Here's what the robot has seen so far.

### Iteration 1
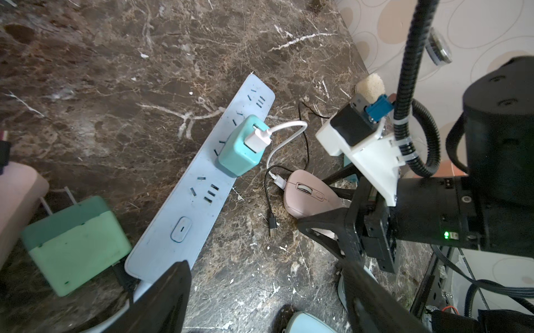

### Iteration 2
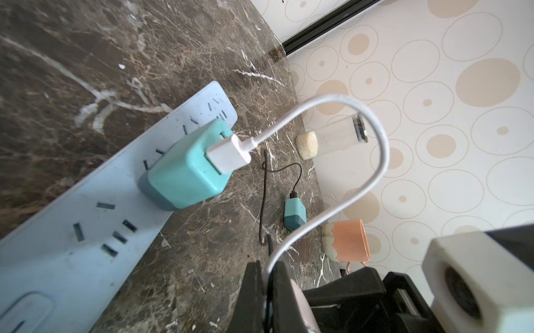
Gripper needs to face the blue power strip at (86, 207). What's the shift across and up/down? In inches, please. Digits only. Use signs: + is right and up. (-3.1, +1.4)
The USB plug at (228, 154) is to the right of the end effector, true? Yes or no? no
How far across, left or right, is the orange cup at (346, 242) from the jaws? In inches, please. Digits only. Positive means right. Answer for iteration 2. +7.5
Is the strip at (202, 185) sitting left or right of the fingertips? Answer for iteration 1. left
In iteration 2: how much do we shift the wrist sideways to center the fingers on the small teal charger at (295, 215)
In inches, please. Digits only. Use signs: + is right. +2.0
